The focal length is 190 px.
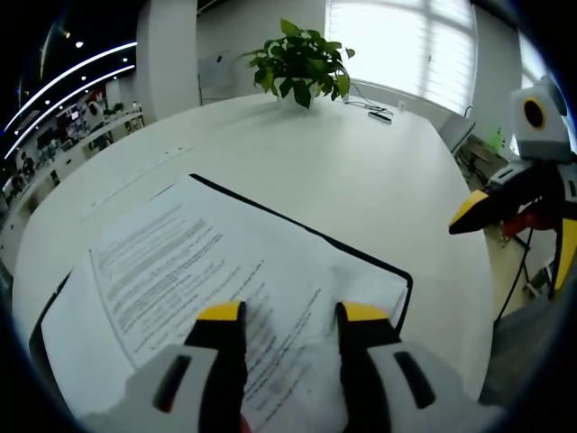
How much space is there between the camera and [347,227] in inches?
7.59

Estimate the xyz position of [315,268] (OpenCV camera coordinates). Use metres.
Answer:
(0.020, 0.041, 0.143)

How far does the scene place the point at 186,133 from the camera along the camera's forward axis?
44.8 cm

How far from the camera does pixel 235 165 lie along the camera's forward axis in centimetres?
28.6

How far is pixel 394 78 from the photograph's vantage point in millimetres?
1429

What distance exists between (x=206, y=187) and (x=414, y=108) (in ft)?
7.291

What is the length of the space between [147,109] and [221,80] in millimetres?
1260

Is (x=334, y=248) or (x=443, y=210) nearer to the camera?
(x=334, y=248)

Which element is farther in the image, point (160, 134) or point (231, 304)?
point (160, 134)

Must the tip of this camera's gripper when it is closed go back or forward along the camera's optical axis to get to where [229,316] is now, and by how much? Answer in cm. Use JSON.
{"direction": "back", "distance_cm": 3.1}

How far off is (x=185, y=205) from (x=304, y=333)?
0.186m

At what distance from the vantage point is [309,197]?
0.228 metres

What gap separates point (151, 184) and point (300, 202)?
0.247 meters

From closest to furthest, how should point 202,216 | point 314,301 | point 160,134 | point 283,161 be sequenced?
point 314,301 < point 202,216 < point 283,161 < point 160,134

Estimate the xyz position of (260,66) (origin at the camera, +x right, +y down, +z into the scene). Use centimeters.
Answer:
(-11.1, -54.1, 52.2)

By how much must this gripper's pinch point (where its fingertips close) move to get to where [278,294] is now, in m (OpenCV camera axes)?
(-0.012, -0.003, 0.010)

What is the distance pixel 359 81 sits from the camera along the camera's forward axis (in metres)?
1.647

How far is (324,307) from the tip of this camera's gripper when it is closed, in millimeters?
20

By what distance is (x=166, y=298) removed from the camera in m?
0.115

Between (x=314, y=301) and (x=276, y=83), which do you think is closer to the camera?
(x=314, y=301)

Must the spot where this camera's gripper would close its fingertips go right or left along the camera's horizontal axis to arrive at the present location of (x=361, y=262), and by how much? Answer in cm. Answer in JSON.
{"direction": "right", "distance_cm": 5.6}

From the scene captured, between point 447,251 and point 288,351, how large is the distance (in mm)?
206

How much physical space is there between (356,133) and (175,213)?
1.505 ft

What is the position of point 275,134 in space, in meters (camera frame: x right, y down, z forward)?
(-0.035, -0.182, 0.398)

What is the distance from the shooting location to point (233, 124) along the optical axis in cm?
47.4

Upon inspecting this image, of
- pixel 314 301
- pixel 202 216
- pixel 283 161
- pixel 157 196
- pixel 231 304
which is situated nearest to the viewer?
pixel 231 304

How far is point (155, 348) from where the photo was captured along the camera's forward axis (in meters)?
0.083
